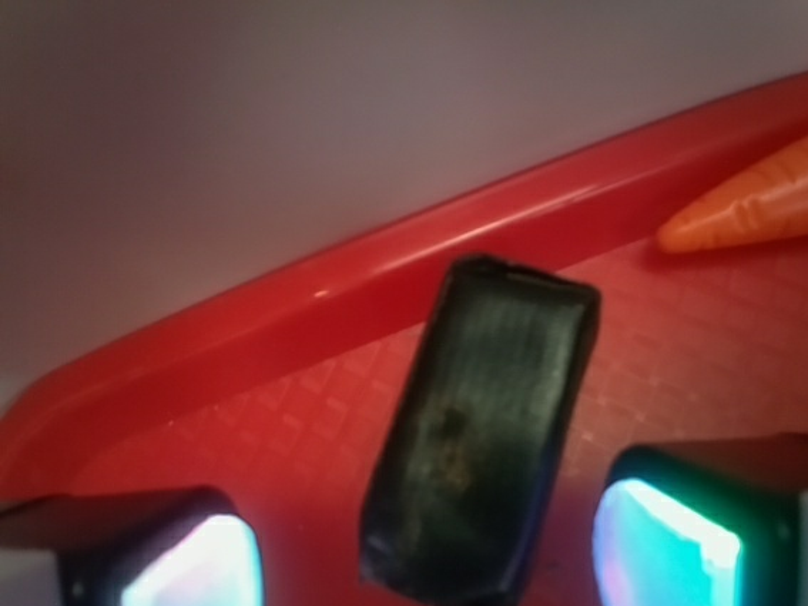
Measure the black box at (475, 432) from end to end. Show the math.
Real size ≈ 4.6 cm
Endpoints: (427, 603), (523, 267)
Apparent size = √((523 − 427)² + (603 − 267)²) = 349 px
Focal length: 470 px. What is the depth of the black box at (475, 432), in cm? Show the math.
Depth = focal length × real size / apparent size = 470 × 4.6 / 349 = 6.2 cm
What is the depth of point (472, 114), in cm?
8.7
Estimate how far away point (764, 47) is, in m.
0.09
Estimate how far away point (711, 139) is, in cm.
9.8
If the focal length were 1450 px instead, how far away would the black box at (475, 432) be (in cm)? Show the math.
Depth = focal length × real size / apparent size = 1450 × 4.6 / 349 = 19.1 cm
